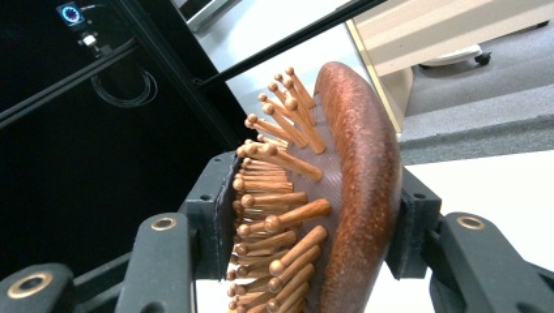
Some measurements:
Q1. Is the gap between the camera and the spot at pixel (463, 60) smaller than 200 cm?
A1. yep

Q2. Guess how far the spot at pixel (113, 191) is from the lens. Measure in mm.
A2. 1198 mm

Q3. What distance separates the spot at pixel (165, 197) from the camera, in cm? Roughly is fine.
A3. 135 cm

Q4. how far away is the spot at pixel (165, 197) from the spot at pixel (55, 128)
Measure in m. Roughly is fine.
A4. 0.52 m

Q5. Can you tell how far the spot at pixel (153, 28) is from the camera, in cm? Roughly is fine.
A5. 124 cm

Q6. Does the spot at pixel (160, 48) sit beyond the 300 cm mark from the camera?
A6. nope

